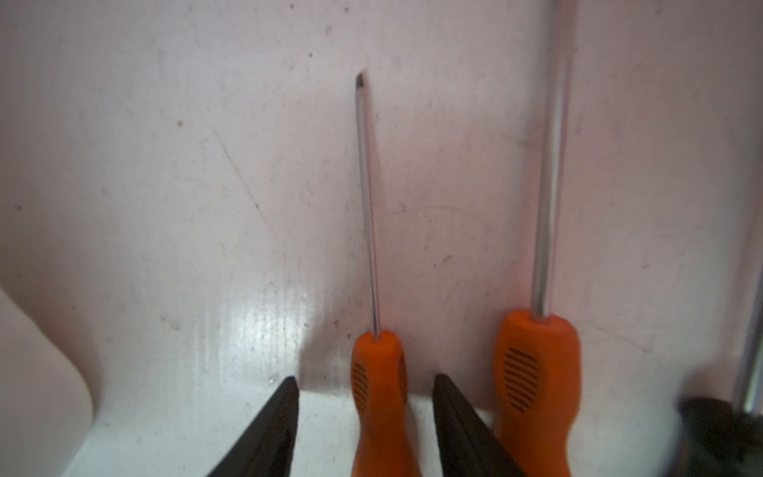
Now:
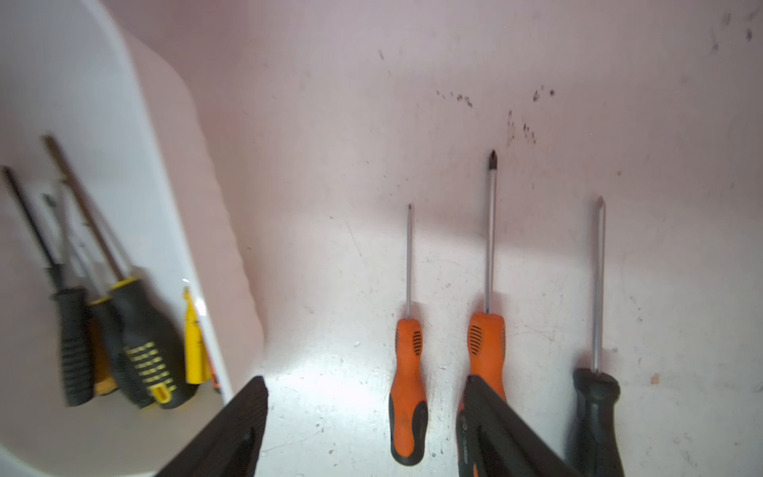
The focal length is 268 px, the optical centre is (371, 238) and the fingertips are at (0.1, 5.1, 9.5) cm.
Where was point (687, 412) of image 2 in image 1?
out of view
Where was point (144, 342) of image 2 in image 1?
out of view
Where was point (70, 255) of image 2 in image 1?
out of view
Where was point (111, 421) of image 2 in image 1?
out of view
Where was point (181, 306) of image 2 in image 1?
out of view
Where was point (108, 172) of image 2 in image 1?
out of view
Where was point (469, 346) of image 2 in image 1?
[502, 387]
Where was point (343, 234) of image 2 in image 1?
[213, 162]
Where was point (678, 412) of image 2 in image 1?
out of view
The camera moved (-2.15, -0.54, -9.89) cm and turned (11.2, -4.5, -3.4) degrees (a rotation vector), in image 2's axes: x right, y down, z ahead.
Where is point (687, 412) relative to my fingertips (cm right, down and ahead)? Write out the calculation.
In image 1: out of view, so can't triangulate
Estimated depth ≈ 15.9 cm
Right of the camera ≈ 18.8 cm
Down from the camera ≈ 9.7 cm
From the fingertips = (right, down, depth) - fingertips = (18.8, 9.7, 15.9) - (0.1, 5.1, 9.5) = (18.7, 4.6, 6.4) cm
Between the fingers? no
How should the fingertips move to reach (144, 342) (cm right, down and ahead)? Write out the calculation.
In image 1: out of view, so can't triangulate
Estimated depth ≈ 18.8 cm
Right of the camera ≈ -16.0 cm
Down from the camera ≈ 6.9 cm
From the fingertips = (right, down, depth) - fingertips = (-16.0, 6.9, 18.8) - (0.1, 5.1, 9.5) = (-16.1, 1.8, 9.3) cm
Between the fingers? no
